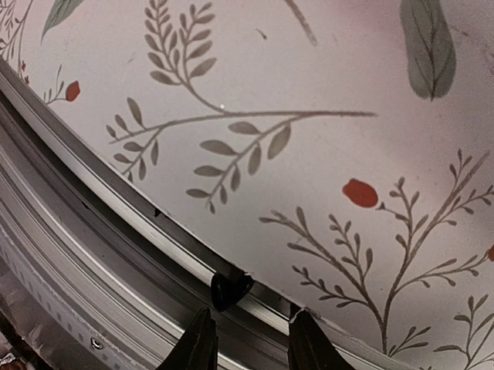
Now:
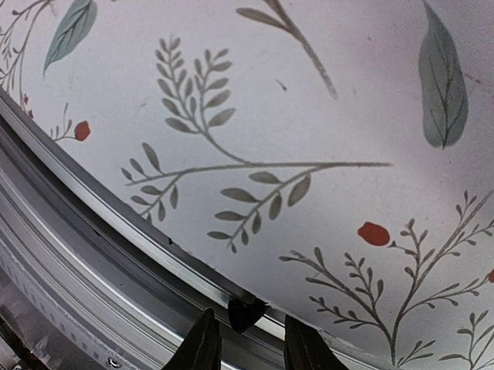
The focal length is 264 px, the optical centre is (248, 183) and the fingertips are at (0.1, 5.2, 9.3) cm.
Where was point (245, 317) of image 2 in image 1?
[228, 295]
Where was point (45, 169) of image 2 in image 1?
[37, 140]
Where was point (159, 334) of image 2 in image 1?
[141, 311]
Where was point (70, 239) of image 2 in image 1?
[57, 209]
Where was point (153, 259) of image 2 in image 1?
[139, 232]
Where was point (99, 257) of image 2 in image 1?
[84, 228]
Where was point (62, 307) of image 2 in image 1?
[47, 283]
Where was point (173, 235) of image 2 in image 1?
[152, 195]
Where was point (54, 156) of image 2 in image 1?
[45, 124]
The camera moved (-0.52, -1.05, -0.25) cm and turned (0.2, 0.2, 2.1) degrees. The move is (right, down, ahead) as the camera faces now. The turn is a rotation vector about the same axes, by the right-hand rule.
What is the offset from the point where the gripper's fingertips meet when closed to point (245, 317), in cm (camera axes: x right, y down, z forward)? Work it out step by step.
In image 1: (228, 295)
Lens distortion: too large to triangulate
Depth by eye: about 9.6 cm
Right of the camera: about -0.1 cm
Down from the camera: about 5.3 cm
Offset = (right, down, depth) - fingertips = (-0.1, 5.3, 9.6) - (0.1, 5.2, 9.3) = (-0.2, 0.1, 0.3) cm
Would closing now pinch that exact spot? yes
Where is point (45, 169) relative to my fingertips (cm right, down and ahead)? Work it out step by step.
In image 1: (37, 140)
Lens distortion: too large to triangulate
Depth by eye: about 10.8 cm
Right of the camera: about -10.4 cm
Down from the camera: about -0.7 cm
Offset = (right, down, depth) - fingertips = (-10.4, -0.7, 10.8) - (0.1, 5.2, 9.3) = (-10.5, -5.9, 1.5) cm
Would closing now pinch that exact spot? no
